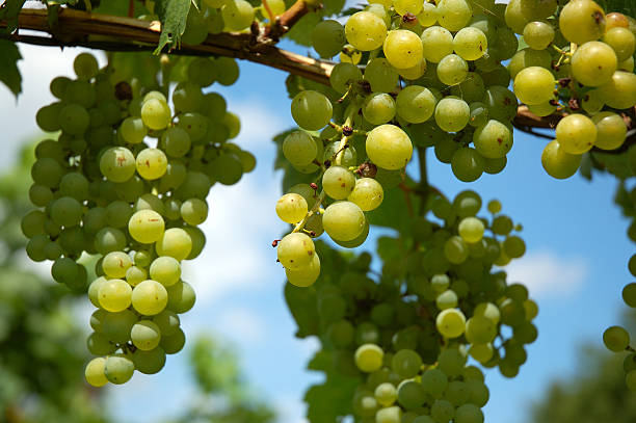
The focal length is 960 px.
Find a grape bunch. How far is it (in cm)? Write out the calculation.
Location: (131, 203)
Opposite edges: (109, 380), (162, 59)
Size in pixels = √((162 - 109)² + (380 - 59)²) = 325 px
Actual size ≈ 16.0 cm
Distance = focal length × actual size / size in pixels = 960 × 16.0 / 325 = 47.3 cm
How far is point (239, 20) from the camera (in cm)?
47.3
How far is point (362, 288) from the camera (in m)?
0.568
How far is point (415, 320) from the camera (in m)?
0.544
